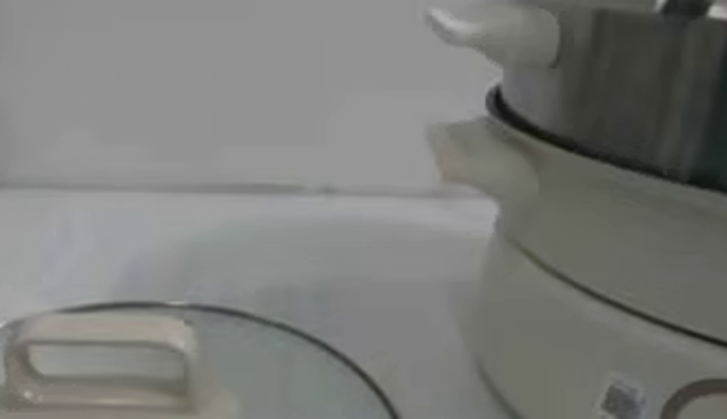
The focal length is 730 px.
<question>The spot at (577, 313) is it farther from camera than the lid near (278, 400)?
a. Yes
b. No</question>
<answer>b</answer>
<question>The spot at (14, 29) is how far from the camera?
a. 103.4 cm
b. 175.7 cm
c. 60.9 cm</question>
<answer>c</answer>
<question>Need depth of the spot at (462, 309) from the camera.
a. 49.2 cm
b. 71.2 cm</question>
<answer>a</answer>
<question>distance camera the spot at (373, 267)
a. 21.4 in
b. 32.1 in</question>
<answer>a</answer>
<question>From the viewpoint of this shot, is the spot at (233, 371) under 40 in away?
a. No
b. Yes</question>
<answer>b</answer>
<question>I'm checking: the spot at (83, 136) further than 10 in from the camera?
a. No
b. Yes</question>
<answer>b</answer>
